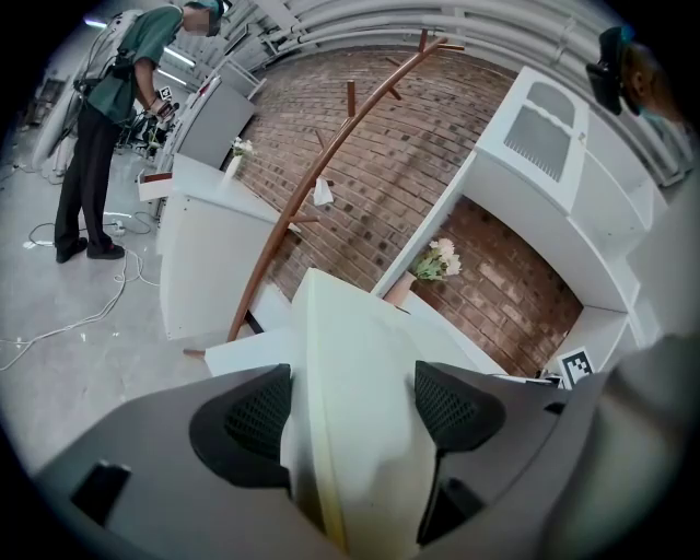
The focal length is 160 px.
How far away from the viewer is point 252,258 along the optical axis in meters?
0.714

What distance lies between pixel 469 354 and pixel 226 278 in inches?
41.85

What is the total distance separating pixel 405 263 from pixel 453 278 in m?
0.298

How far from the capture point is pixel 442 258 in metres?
0.481

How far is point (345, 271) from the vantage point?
2.613ft

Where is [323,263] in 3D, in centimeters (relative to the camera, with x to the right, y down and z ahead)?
(-15.3, -9.3, 84.4)

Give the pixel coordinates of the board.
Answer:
[356,383]

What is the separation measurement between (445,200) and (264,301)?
1.061 meters

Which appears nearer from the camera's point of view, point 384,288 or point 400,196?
point 384,288

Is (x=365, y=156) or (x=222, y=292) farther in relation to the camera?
(x=365, y=156)

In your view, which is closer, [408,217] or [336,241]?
[408,217]

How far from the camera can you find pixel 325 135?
33.51 inches

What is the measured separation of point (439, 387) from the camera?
0.066 m

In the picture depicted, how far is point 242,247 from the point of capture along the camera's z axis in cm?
64.1

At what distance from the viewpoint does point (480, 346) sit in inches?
22.12

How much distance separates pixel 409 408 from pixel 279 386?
0.077m

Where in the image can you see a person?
(103,119)

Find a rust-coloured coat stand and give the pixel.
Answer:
(318, 176)

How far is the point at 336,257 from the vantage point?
81.5 cm

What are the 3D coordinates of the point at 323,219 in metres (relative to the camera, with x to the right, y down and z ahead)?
(-0.157, -0.330, 0.844)
